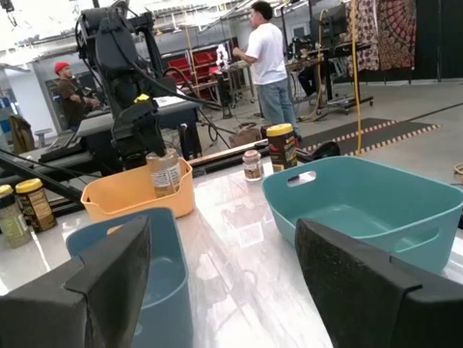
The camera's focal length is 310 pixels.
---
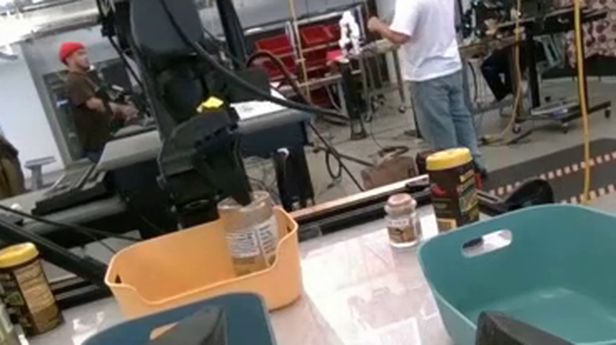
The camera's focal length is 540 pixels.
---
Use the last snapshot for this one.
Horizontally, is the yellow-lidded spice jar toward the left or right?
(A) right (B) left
(B) left
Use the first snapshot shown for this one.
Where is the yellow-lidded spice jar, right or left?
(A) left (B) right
(A) left
